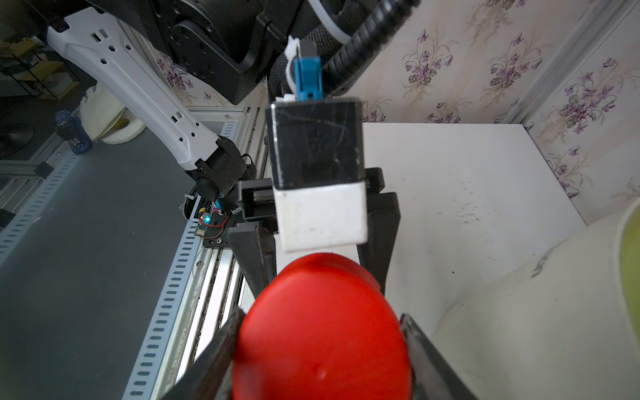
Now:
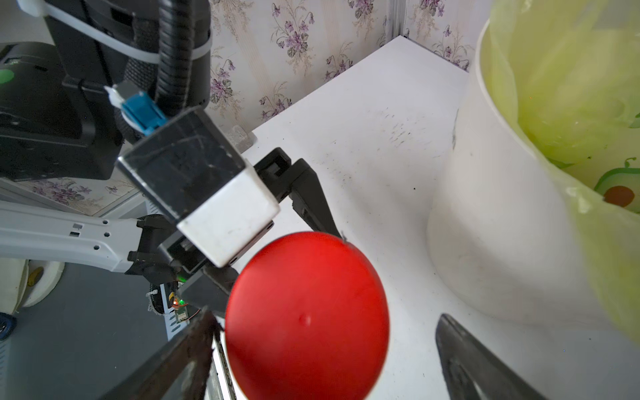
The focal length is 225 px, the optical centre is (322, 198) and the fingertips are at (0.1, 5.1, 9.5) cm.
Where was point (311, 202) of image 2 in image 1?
[378, 238]
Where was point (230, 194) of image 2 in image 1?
[334, 196]
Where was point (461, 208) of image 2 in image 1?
[503, 333]
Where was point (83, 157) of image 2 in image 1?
[232, 79]
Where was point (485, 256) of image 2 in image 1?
[500, 394]
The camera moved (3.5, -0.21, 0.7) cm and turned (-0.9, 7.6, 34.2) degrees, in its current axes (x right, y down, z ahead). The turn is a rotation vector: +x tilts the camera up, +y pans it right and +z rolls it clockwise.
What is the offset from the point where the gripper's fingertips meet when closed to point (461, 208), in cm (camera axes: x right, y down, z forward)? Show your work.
Same point in image 1: (503, 333)
Lens distortion: small, but non-square pixels can throw off triangulation
Depth: about 21.2 cm
Right of the camera = (x - centre x) * depth / focal length = (461 - 322) * 21.2 / 225 = 13.1 cm
Down from the camera = (y - centre y) * depth / focal length = (208 - 198) * 21.2 / 225 = 0.9 cm
From the fingertips = (right, down, depth) - fingertips = (13.1, 0.9, 21.2) - (0.1, 5.1, 9.5) = (13.0, -4.2, 11.7) cm
If I closed now, would that point be between the fingertips? no
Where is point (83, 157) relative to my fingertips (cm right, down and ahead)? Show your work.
Same point in image 1: (232, 79)
Lens distortion: small, but non-square pixels can throw off triangulation
Depth: about 15.6 cm
Right of the camera: about -16.7 cm
Down from the camera: about -2.7 cm
From the fingertips = (right, down, depth) - fingertips = (-16.7, -2.7, 15.6) - (0.1, 5.1, 9.5) = (-16.8, -7.8, 6.1) cm
If I closed now, would that point be between the fingertips? no
